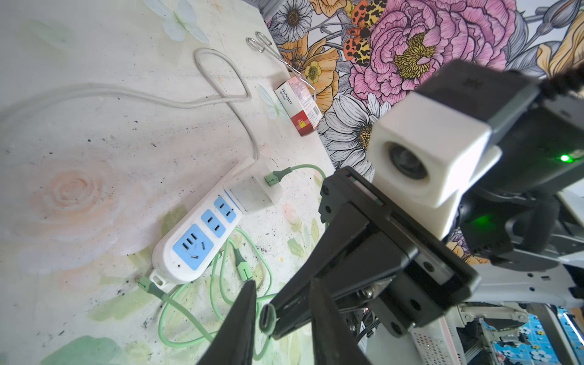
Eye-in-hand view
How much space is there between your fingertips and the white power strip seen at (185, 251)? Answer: 15.9 centimeters
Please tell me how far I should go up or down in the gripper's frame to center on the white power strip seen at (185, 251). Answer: 7.4 centimeters down
